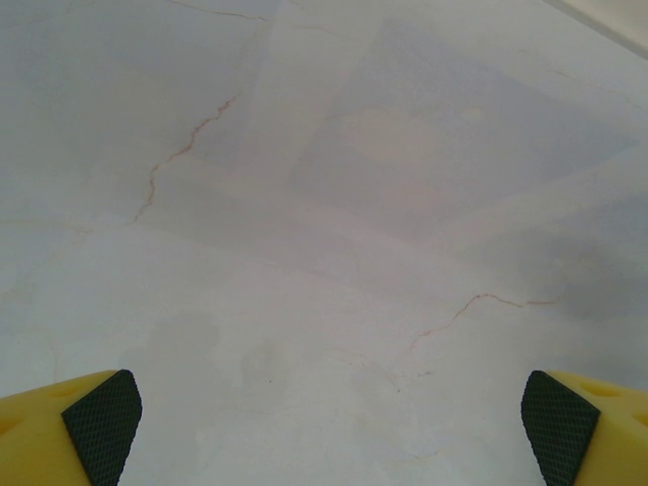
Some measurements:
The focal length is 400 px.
Who's closer to the camera, pixel <593, 68> or pixel <158, 359>?
Pixel <158, 359>.
Compare pixel <203, 280> with pixel <74, 416>: which one is closer to the camera?
Pixel <74, 416>.
What's the distance from my viewpoint to pixel <343, 406> in centimetres? A rough figure will do. Write numbers in words.
Twenty-three centimetres.
How far does the camera sit from pixel <48, 90> in centimetres? A rough figure will do. Write numbers in words.
Twenty-one centimetres.
How far off is pixel <124, 17> from whoever took this picture in centimetres? A rough figure will do. Write numbers in words.
Twenty-four centimetres.
